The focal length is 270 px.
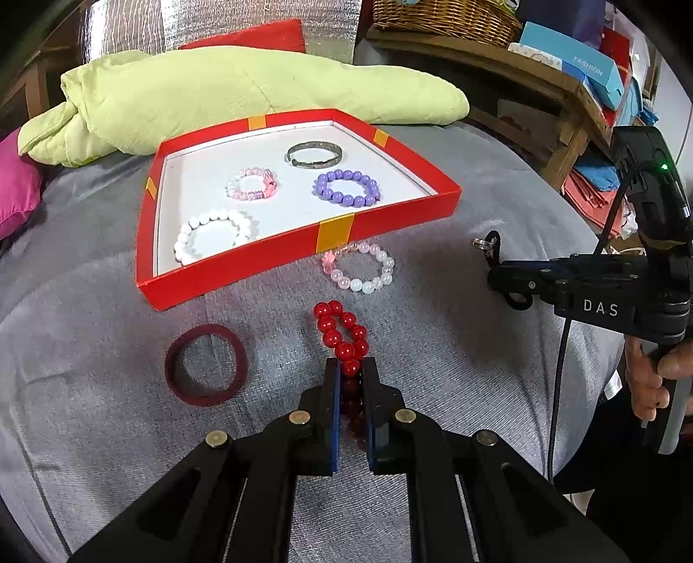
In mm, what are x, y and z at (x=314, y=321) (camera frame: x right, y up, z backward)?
(-19, -14, -155)

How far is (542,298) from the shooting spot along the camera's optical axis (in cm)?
13.5

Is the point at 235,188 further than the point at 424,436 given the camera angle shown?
Yes

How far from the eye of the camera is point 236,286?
0.164 metres

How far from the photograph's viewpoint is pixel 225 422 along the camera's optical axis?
0.380ft

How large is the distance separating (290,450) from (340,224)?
0.141 m

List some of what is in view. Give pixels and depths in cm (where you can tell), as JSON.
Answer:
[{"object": "pink bracelet", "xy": [251, 184]}, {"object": "red tray", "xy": [302, 242], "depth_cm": 16.9}, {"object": "dark red ring bangle", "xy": [205, 364]}, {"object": "white bead bracelet", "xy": [212, 234]}, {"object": "metal bangle", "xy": [313, 154]}, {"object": "red bead bracelet", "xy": [341, 335]}]

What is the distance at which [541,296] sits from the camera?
0.449 feet

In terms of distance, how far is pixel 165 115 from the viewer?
0.237 meters

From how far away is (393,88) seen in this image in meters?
0.350

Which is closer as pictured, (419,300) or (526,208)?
(419,300)

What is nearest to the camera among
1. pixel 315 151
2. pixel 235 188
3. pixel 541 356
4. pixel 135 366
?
pixel 135 366

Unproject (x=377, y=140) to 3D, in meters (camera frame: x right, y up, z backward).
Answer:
(0.039, 0.195, -0.287)

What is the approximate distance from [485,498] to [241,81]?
1.488ft

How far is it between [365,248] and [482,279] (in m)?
0.096

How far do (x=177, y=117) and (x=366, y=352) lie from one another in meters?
0.388

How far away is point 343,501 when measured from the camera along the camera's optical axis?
0.101 metres

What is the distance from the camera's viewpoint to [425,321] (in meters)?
0.163
